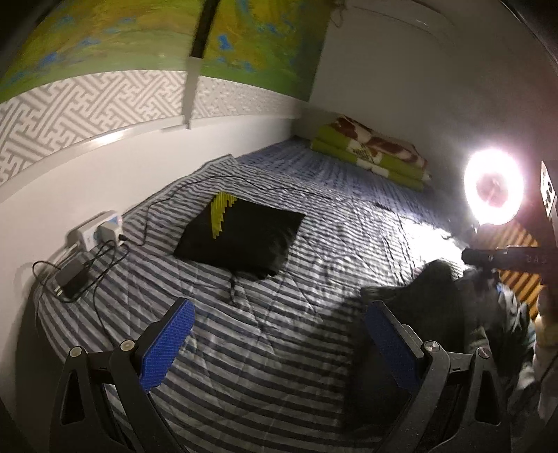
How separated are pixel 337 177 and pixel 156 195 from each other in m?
0.832

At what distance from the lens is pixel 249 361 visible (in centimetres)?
26.8

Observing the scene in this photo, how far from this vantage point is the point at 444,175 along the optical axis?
1.447 m

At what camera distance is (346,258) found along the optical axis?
0.500 meters

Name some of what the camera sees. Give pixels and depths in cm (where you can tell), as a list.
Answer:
- charger [70,282]
- black garment [241,240]: 46.2 cm
- striped bed cover [279,382]: 24.8 cm
- bright ring light [494,187]
- power strip [89,238]

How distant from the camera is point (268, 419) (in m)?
0.203

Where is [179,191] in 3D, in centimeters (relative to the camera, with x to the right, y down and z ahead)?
(-30.9, -14.2, 59.3)

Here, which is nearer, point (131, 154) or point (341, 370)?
point (341, 370)

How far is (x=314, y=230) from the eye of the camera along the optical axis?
1.883 feet

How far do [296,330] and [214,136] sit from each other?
2.310 feet

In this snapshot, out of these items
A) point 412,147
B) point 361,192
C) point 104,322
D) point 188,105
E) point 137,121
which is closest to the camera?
point 104,322

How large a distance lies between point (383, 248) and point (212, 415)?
56.3cm

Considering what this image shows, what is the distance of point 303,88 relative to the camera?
1.283 meters

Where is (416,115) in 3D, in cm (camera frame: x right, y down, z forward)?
(112.0, -101.4, 131.1)

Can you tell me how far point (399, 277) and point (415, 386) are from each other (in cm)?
49.0

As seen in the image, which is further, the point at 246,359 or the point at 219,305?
the point at 219,305

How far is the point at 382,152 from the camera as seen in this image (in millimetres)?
1256

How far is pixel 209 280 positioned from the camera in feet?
1.218
